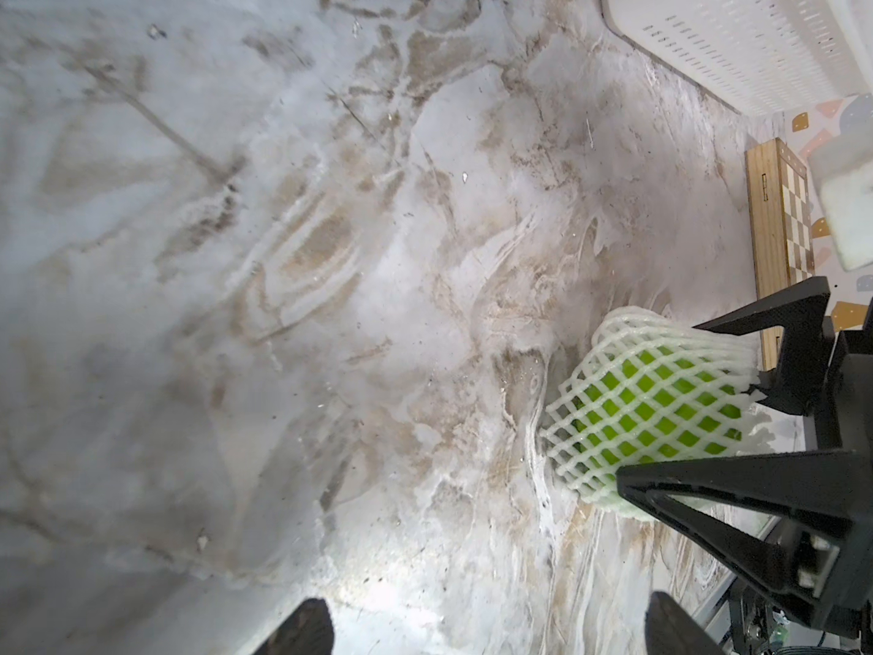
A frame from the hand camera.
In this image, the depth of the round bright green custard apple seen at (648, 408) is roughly 17.6cm.
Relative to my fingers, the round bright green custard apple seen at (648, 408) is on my right.
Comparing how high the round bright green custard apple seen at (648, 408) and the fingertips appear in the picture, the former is higher.
